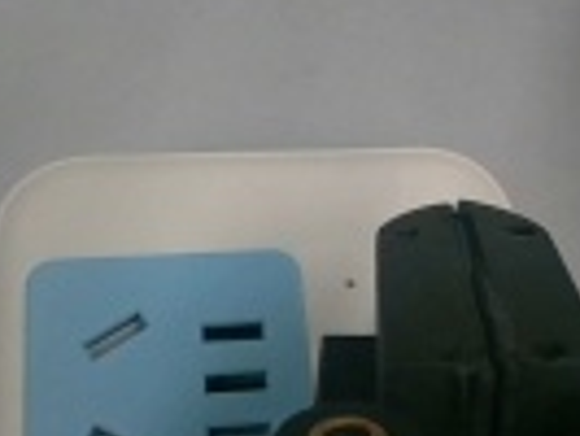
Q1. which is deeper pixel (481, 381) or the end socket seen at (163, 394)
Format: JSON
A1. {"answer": "end socket seen at (163, 394)"}

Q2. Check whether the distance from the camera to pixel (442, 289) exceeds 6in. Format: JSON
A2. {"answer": false}

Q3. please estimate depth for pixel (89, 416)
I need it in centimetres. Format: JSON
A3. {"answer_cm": 11.5}

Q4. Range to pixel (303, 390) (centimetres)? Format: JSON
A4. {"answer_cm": 11.8}

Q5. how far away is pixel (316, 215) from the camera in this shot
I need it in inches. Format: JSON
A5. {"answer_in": 5.0}

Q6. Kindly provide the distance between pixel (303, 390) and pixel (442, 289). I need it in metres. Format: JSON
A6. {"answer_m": 0.039}

